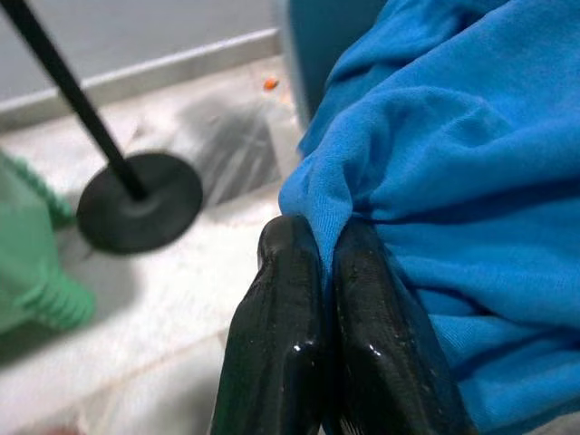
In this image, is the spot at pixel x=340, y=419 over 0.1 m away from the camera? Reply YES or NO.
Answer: NO
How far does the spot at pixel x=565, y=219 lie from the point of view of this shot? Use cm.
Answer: About 8.5 cm
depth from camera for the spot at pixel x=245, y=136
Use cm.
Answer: About 101.5 cm
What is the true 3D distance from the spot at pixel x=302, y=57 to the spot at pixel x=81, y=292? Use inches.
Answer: About 26.8 in
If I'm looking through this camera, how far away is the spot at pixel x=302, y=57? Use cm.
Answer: About 29.5 cm
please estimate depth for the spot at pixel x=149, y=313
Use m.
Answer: About 0.775 m
